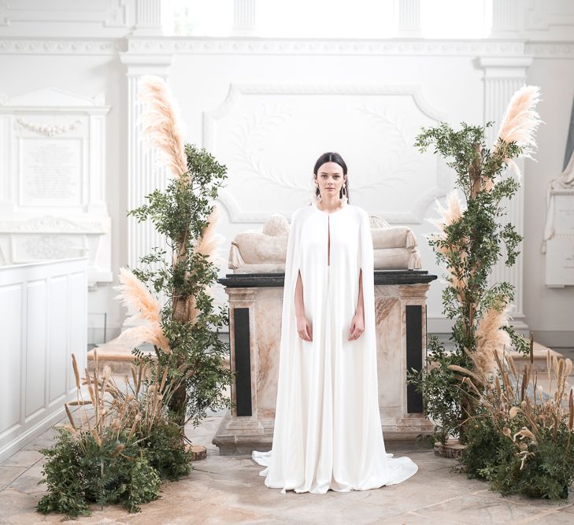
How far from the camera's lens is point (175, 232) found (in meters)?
4.97

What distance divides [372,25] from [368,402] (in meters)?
6.94

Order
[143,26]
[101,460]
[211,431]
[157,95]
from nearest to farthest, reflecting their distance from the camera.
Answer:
[101,460], [157,95], [211,431], [143,26]

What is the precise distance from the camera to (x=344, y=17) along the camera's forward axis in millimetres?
9930

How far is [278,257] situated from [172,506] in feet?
6.38

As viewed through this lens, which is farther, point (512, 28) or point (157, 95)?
point (512, 28)

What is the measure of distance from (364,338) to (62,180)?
6.55 meters

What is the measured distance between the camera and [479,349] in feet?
16.4

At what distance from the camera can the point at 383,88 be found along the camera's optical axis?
378 inches

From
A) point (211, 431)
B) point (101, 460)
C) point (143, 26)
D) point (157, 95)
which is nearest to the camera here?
point (101, 460)

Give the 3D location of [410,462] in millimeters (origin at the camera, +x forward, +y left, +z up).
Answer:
(4766, -799, -1292)

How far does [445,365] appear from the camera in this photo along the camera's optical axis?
16.3 ft

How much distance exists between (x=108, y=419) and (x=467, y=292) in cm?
279

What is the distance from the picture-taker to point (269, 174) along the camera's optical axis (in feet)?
31.8

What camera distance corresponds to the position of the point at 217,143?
9.69 meters

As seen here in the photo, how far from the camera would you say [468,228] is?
4.97 meters

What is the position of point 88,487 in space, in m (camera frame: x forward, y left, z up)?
(4.07, 1.10, -1.24)

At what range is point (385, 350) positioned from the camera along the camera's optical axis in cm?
523

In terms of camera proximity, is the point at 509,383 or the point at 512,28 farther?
the point at 512,28

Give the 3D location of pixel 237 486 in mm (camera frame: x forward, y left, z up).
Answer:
(4395, 295, -1337)

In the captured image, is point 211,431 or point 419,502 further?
point 211,431

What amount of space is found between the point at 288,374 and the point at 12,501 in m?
1.71

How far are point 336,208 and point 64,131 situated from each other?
248 inches
